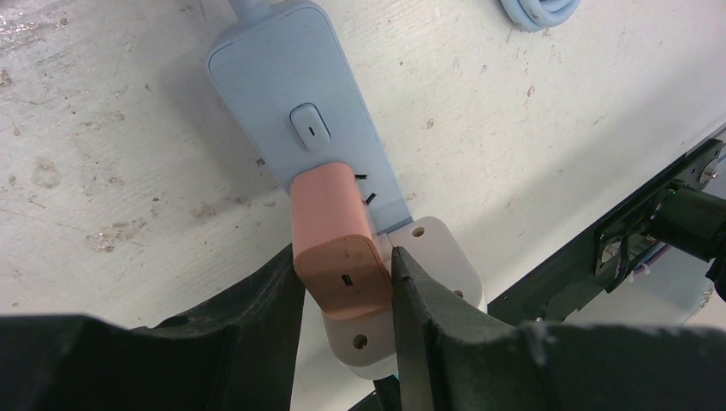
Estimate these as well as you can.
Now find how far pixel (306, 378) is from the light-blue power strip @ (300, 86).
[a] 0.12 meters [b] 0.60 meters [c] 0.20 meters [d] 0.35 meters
c
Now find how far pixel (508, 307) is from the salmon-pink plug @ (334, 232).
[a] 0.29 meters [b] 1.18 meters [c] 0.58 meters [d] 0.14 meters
a
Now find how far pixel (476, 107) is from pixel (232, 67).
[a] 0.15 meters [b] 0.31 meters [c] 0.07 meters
a
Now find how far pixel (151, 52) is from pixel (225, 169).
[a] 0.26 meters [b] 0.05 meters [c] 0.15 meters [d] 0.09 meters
b
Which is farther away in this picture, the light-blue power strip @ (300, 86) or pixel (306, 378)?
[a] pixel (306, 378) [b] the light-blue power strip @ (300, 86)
a
